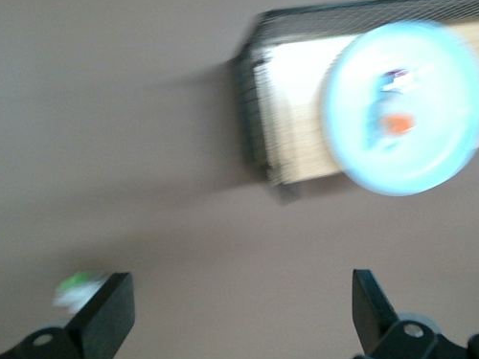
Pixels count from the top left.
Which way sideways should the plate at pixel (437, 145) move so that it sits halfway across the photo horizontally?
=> Left
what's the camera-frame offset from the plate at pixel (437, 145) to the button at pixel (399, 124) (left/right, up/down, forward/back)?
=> Left 4.7 cm, then up 2.2 cm, then back 1.3 cm
